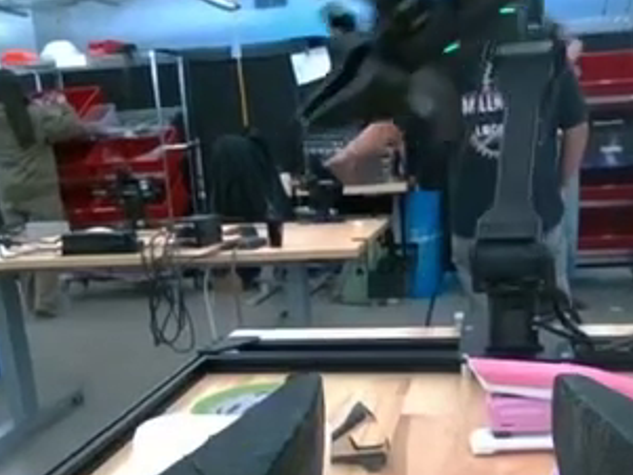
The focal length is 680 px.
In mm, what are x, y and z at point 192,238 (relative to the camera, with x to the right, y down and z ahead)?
(-424, 8, 2424)

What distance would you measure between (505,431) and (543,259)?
21.6cm

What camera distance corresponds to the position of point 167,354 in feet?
12.50

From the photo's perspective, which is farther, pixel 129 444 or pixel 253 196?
pixel 253 196

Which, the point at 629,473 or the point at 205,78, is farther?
the point at 205,78

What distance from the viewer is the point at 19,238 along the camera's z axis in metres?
2.83

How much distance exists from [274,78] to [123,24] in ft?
4.14

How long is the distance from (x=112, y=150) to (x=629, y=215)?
3747 millimetres

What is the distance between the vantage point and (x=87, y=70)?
221.19 inches

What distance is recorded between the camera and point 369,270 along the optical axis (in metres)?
2.40

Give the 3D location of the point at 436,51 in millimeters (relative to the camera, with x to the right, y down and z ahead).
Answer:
(99, -152, 564)

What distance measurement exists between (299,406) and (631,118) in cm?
456.9

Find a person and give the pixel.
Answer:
(22, 146)

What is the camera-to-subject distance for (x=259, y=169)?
3609 millimetres

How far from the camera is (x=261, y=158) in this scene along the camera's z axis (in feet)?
11.94

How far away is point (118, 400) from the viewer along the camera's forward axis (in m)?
3.19

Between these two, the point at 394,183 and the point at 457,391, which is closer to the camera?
the point at 457,391

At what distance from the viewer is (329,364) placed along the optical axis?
2.642 feet
